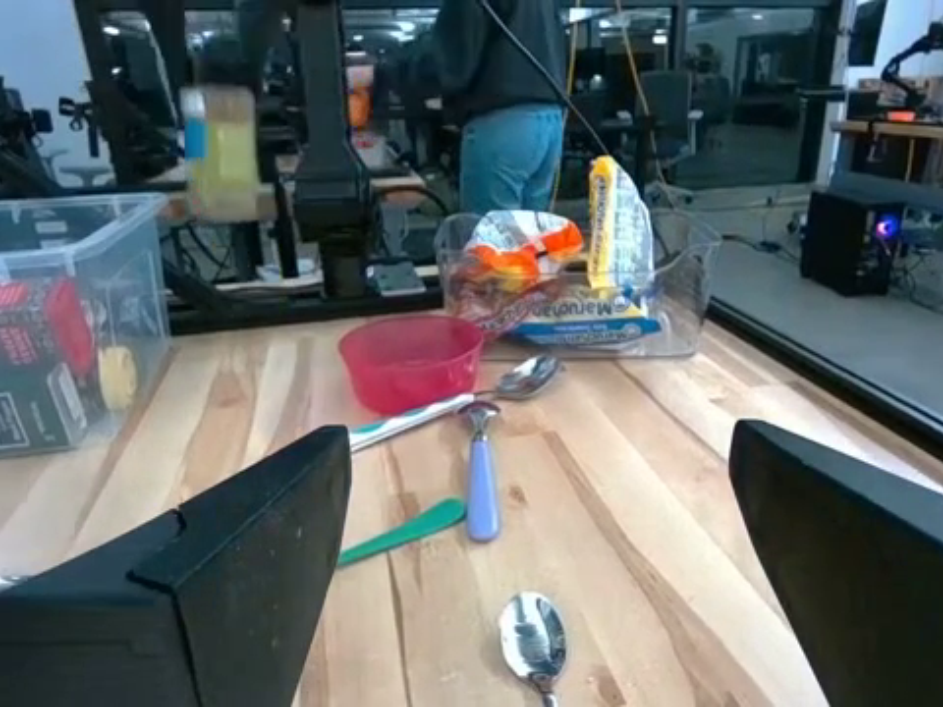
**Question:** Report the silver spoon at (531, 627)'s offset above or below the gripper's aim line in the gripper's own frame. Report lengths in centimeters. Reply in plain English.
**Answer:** Shift 15.9 centimeters down.

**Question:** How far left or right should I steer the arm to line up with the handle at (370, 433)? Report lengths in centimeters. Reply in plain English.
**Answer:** 10.2 centimeters left or so.

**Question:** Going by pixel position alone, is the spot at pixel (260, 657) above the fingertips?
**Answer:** No.

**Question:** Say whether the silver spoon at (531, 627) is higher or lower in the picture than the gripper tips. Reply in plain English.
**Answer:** In the picture, the silver spoon at (531, 627) appears lower than the gripper tips.

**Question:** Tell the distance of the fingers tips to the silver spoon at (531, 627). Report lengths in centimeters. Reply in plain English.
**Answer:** roughly 20.3 centimeters

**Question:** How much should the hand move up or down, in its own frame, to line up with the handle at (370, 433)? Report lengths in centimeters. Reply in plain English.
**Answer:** It's 15.8 centimeters down.

